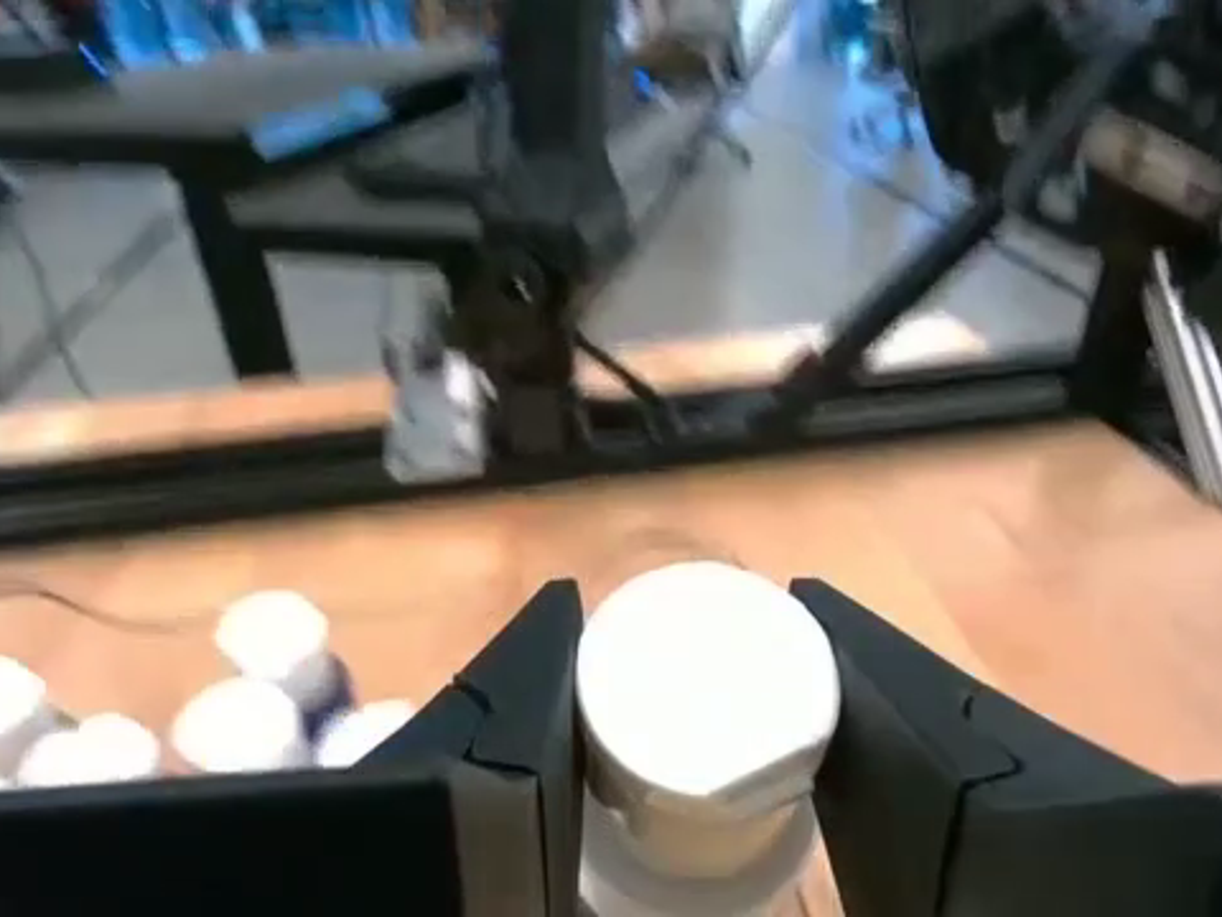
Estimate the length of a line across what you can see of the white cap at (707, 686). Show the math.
Actual size ≈ 3.3 cm
Edge pixels: (690, 565), (733, 870)
Size in the image = √((733 - 690)² + (870 - 565)²) = 308 px
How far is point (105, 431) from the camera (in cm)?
56.6
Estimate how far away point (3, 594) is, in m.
0.426
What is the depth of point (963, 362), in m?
0.579
